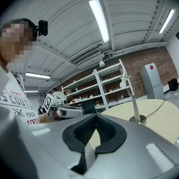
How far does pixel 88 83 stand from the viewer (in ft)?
8.726

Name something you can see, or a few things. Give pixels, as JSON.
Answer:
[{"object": "lamp", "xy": [136, 101]}]

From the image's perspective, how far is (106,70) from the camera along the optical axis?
1861 millimetres

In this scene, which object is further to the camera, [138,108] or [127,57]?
[127,57]

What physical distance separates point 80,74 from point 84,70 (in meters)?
0.349

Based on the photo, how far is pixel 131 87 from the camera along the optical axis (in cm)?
132.6

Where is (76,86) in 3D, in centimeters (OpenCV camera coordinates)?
(-75.2, -16.3, 293.9)

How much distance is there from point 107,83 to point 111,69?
629 millimetres

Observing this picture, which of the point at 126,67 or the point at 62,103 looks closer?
the point at 62,103

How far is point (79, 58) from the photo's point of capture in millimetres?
1933

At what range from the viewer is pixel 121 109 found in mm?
685

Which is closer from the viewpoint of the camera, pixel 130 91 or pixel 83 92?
pixel 130 91

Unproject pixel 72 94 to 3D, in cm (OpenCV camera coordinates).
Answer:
(-79.0, 23.5, 243.6)

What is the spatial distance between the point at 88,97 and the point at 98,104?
484 millimetres

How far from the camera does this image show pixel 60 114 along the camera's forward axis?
172mm

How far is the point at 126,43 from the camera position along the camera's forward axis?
5.101 feet

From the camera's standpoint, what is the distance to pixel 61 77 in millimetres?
3503

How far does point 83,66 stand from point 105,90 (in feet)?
5.007
